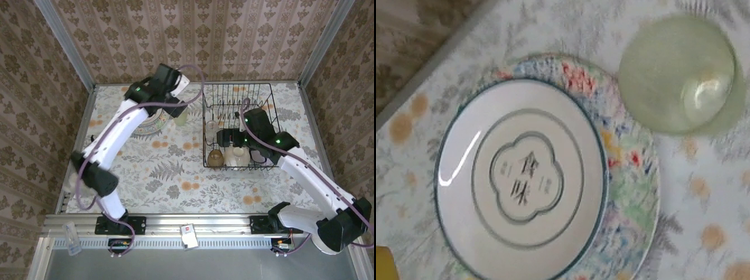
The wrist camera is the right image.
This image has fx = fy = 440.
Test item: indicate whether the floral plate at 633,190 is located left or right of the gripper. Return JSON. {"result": "right"}
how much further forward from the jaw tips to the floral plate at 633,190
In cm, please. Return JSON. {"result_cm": 24.3}
